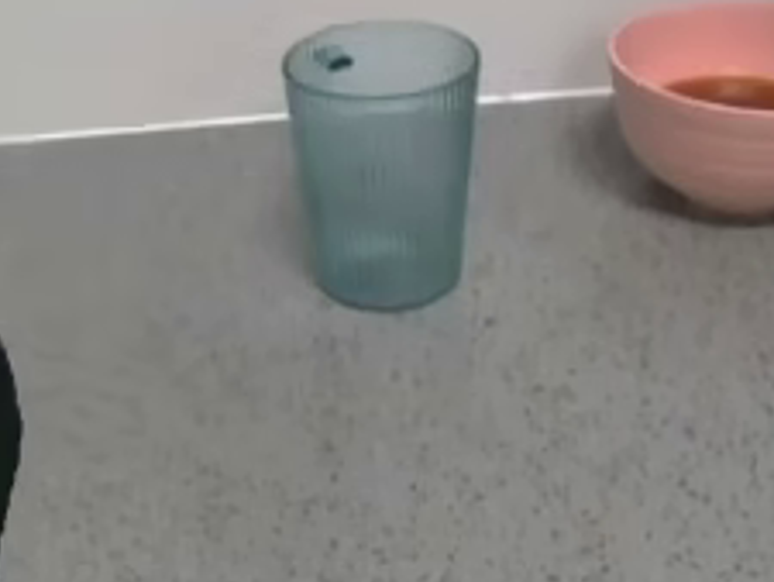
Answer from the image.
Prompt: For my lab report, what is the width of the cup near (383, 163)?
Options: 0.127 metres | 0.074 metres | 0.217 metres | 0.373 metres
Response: 0.074 metres

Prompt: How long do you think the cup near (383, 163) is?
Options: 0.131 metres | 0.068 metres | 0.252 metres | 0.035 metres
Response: 0.131 metres

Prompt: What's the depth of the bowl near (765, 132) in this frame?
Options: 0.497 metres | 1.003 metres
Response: 0.497 metres

